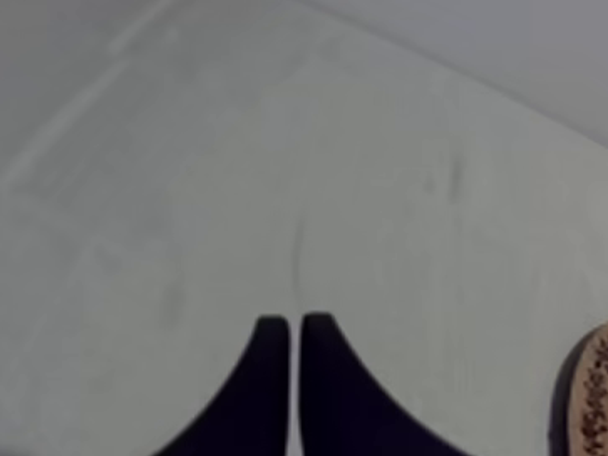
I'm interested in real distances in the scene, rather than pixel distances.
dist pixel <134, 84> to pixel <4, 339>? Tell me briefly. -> roughly 246 mm
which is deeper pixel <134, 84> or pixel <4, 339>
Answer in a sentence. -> My answer is pixel <134, 84>.
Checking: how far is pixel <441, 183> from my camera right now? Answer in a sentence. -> It's about 502 mm away.
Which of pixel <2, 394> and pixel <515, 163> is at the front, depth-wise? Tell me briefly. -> Closer: pixel <2, 394>
